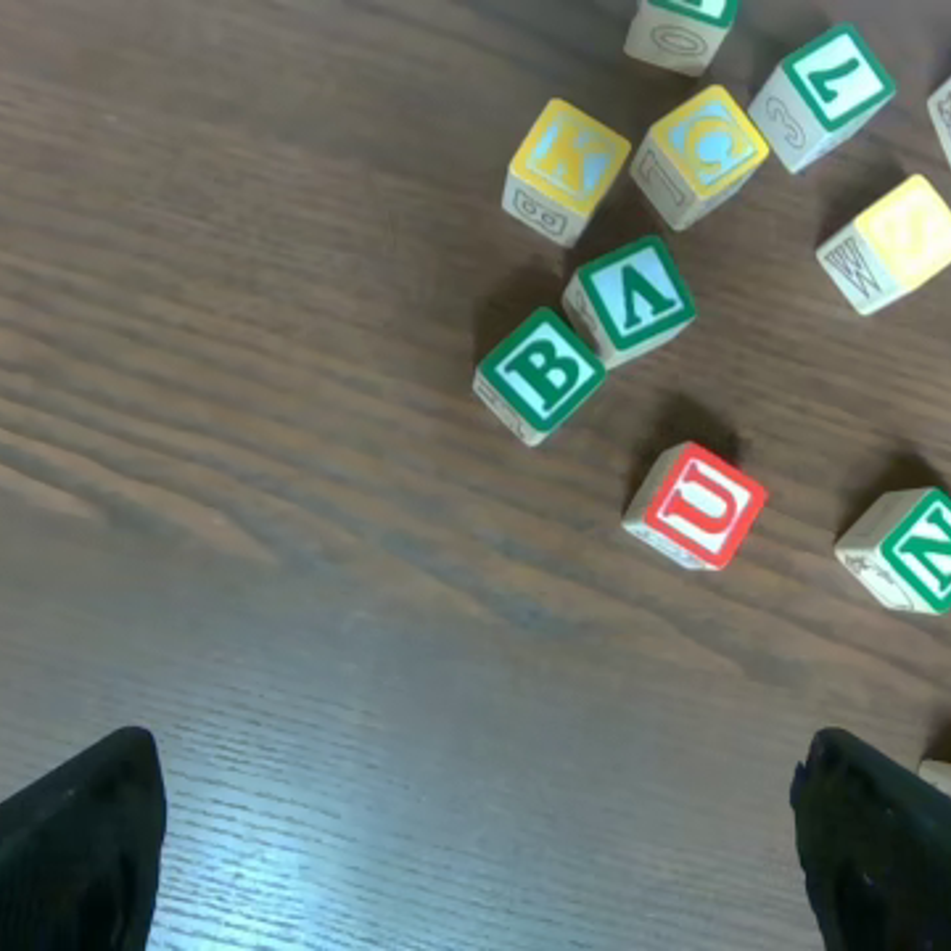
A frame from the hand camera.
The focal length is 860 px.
[request] does the gripper need to shift left to line up with the block @ (563, 170)
True or false?
[reply] False.
[request] The block @ (563, 170) — how far ahead of the fingertips along the approach axis in mm? Digits only.
[reply] 217
[request] I'd like to know the vertical offset, gripper frame, from my fingers' line to the block @ (563, 170). (in mm) Digits only. Count down as positive.
[reply] -39
